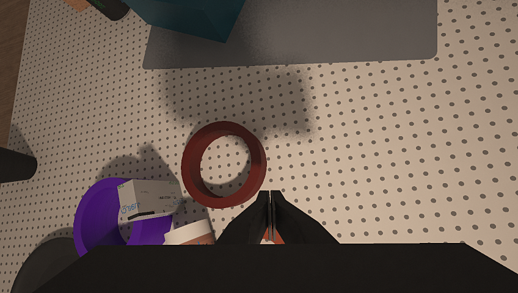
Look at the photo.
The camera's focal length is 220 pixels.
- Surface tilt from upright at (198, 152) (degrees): 0
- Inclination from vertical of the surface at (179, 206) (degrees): 1
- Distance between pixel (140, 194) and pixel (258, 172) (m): 0.118
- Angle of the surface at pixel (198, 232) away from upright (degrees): 31
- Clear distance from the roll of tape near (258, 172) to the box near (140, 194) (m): 0.020
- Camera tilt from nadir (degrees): 20
